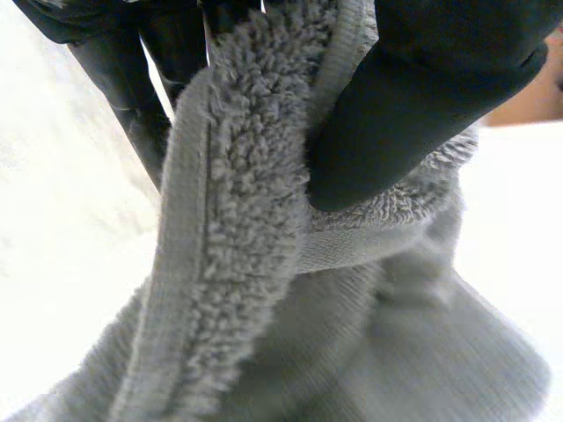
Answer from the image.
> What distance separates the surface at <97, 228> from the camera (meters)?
It's 0.633 meters away.
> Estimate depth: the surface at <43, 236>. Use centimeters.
The camera is 58.8 centimeters from the surface at <43, 236>.
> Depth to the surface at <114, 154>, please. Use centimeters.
The surface at <114, 154> sits about 63.9 centimeters away.
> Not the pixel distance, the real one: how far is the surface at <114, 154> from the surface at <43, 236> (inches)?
Straight line: 7.4 inches.
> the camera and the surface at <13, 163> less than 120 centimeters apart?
yep
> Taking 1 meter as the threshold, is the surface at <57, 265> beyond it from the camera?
nope
